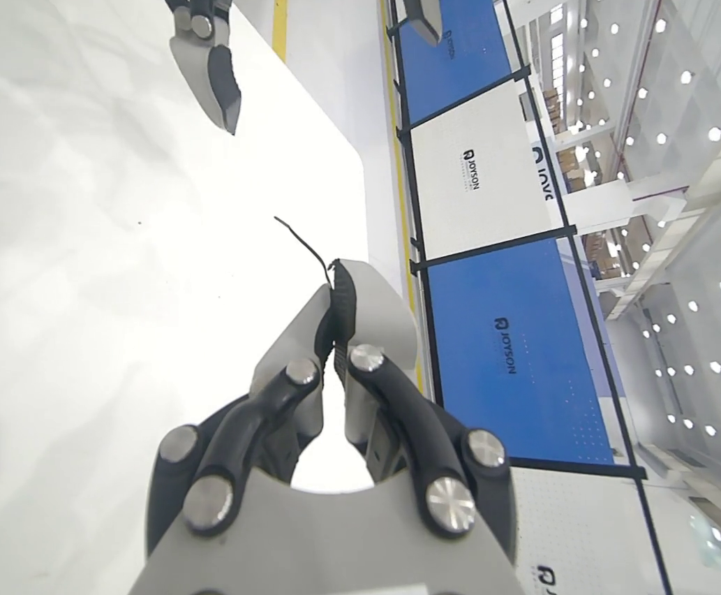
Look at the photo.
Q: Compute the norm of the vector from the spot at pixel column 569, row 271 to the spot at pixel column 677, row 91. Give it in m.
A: 4.35
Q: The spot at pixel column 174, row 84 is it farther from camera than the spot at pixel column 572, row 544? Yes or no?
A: no
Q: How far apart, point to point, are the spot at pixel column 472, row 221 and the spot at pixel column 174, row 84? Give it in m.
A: 2.44
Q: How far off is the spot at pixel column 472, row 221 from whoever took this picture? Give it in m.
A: 2.46
